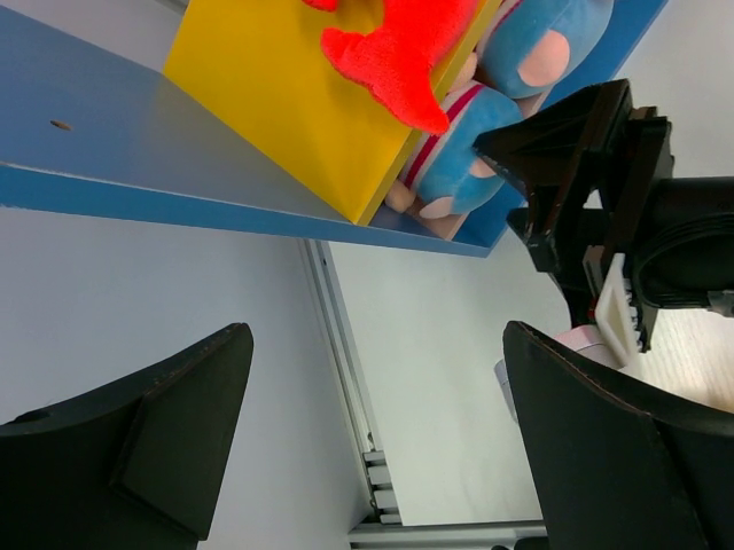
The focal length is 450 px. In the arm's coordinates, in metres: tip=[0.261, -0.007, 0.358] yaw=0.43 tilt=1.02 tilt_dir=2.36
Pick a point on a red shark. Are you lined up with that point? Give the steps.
Red shark: pixel (391, 60)
Spot straight below the gripper: (550, 311)
Error right in the image ~ -0.008 m
Error up in the image ~ 0.109 m
Image right, in the arm's axes = (cos(yaw), sin(yaw)) = (cos(0.43), sin(0.43)) = (0.909, 0.417)
Image up, in the arm's axes = (-sin(yaw), cos(yaw)) = (-0.417, 0.909)
Move = error right * image right + error up * image up = -0.008 * (0.909, 0.417) + 0.109 * (-0.417, 0.909) = (-0.053, 0.096) m
New position = tip + move = (0.261, -0.007) + (-0.053, 0.096) = (0.208, 0.089) m
Length of the move = sqrt((-0.053)**2 + 0.096**2) = 0.110 m
Lined up (within 0.02 m)? 0.110 >= 0.02, so no
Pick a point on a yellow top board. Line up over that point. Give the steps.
Yellow top board: pixel (248, 57)
Spot straight below the gripper: (550, 311)
Error right in the image ~ -0.126 m
Error up in the image ~ 0.161 m
Image right, in the arm's axes = (cos(yaw), sin(yaw)) = (cos(0.43), sin(0.43)) = (0.909, 0.417)
Image up, in the arm's axes = (-sin(yaw), cos(yaw)) = (-0.417, 0.909)
Move = error right * image right + error up * image up = -0.126 * (0.909, 0.417) + 0.161 * (-0.417, 0.909) = (-0.182, 0.094) m
New position = tip + move = (0.261, -0.007) + (-0.182, 0.094) = (0.079, 0.087) m
Length of the move = sqrt((-0.182)**2 + 0.094**2) = 0.205 m
Lined up before the move (within 0.02 m)? 0.205 >= 0.02, so no
